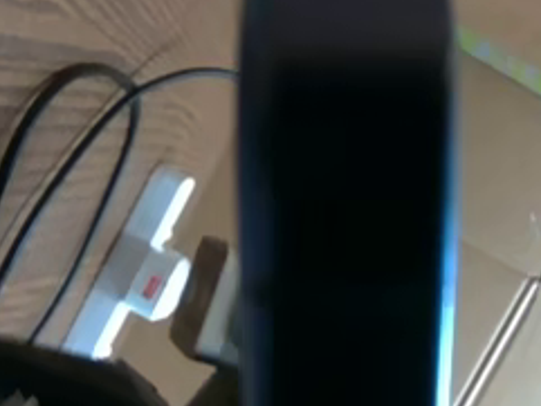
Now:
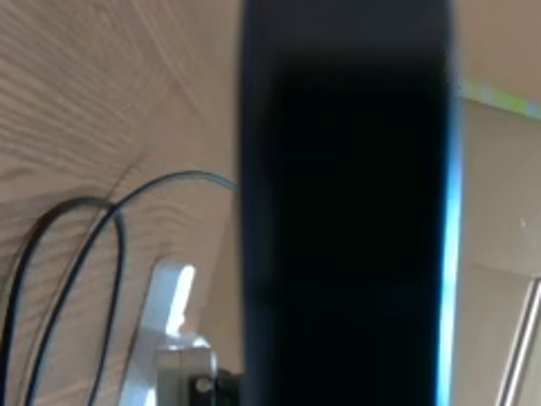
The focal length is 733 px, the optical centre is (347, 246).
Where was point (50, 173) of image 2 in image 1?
[80, 22]
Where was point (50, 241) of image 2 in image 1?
[60, 106]
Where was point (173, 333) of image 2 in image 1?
[158, 247]
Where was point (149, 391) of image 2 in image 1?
[117, 304]
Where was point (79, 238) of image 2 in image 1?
[91, 114]
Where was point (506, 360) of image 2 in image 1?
[481, 352]
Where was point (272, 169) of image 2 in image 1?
on the gripper
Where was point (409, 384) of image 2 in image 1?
on the gripper
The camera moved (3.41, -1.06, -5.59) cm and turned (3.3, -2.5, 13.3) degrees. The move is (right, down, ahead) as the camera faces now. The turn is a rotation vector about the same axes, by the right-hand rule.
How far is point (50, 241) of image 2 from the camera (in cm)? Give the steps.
Match in image 1: (60, 106)
Lens distortion: small
Corrected for the turn = (60, 106) rotated by (-3.3, 2.5, -13.3) degrees = (79, 215)
Disparity in x = 79 - 50 = 29 px
Pixels from centre = 79 - 347 = -268 px
Depth = (focal length * move right - pixels from centre * move ahead) / disparity = (733 * 3.41 - (-268) * (-5.59)) / 29 = (2499.53 - 1498.12) / 29 = 1001.41 / 29 = 34.5 cm
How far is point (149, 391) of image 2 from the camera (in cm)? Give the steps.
Match in image 1: (117, 304)
Lens distortion: small
Corrected for the turn = (117, 304) rotated by (-3.3, 2.5, -13.3) degrees = (174, 393)
Disparity in x = 174 - 149 = 25 px
Pixels from centre = 174 - 347 = -173 px
Depth = (focal length * move right - pixels from centre * move ahead) / disparity = (733 * 3.41 - (-173) * (-5.59)) / 25 = (2499.53 - 967.07) / 25 = 1532.46 / 25 = 61.3 cm
